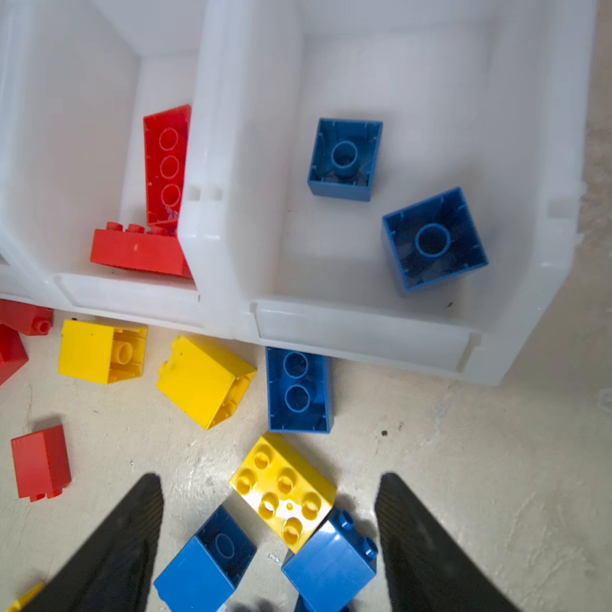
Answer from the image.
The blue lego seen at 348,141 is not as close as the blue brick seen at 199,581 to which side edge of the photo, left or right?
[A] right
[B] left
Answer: B
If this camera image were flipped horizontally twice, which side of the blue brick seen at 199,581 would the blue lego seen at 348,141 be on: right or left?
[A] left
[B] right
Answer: B
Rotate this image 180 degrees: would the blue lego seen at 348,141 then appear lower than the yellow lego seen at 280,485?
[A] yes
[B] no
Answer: A
